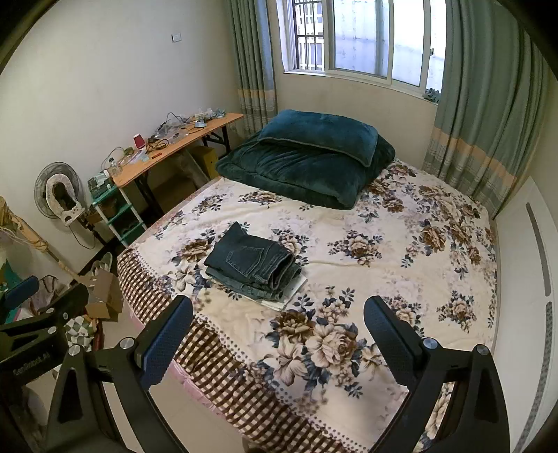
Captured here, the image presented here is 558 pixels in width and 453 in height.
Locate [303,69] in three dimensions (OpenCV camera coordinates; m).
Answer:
(0.276, -1.630, 1.628)

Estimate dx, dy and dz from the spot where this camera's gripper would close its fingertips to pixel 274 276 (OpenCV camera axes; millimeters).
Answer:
(-6, 87, 513)

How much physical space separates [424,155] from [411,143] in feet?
0.466

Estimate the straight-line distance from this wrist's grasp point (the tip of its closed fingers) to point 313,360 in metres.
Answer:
0.623

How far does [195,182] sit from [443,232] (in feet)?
6.441

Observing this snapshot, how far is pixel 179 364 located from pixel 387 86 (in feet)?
6.844

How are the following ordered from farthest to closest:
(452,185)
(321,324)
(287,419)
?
(452,185), (321,324), (287,419)

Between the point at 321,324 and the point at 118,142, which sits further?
the point at 118,142

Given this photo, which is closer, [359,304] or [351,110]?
[359,304]

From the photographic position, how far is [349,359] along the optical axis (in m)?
0.601

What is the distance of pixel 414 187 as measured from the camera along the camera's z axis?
1110 mm

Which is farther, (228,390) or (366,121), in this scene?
(366,121)

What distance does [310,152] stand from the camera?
111.3 cm

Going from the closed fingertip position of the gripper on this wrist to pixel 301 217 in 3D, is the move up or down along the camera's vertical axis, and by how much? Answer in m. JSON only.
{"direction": "up", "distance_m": 0.126}

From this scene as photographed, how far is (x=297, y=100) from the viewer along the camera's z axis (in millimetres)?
1761

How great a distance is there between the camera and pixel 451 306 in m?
0.649

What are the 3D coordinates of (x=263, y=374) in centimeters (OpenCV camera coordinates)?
(-4.1, 44.5, 59.0)

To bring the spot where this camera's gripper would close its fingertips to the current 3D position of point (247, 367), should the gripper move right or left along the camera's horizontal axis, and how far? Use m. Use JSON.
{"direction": "left", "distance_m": 0.093}

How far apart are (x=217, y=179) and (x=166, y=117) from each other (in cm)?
92.1

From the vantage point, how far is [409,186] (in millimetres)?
1113

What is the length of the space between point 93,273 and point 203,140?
5.518 feet

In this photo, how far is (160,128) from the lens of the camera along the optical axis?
1.480 metres

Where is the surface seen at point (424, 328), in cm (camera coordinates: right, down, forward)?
(57.2, 35.3, 62.2)

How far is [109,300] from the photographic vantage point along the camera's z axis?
1136 millimetres

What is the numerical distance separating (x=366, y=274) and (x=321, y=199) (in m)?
0.437

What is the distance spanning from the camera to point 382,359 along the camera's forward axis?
57.8cm

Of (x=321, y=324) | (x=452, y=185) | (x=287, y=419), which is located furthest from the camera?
(x=452, y=185)
